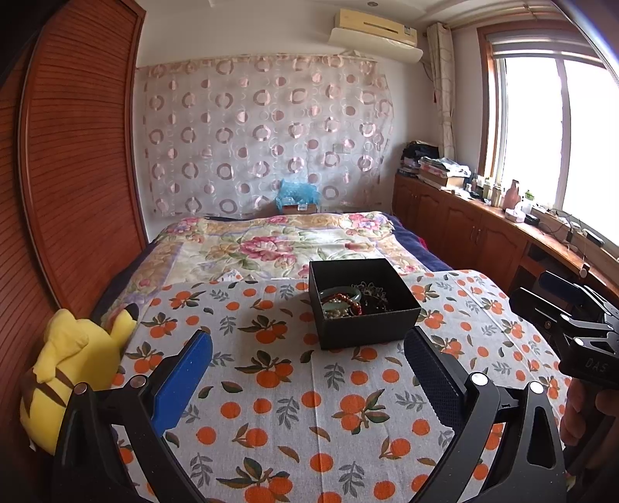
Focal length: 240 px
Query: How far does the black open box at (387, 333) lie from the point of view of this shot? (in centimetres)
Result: I'd say 28.3 cm.
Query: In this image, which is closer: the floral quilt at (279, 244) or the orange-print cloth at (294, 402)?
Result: That's the orange-print cloth.
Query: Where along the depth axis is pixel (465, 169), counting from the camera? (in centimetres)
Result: Approximately 149.1 cm.
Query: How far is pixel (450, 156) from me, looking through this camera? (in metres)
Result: Pixel (450, 156) sits about 1.726 m away.
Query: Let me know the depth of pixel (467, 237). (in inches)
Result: That's 53.3 in.
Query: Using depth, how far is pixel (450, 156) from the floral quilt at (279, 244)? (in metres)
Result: Close to 1.768 m.
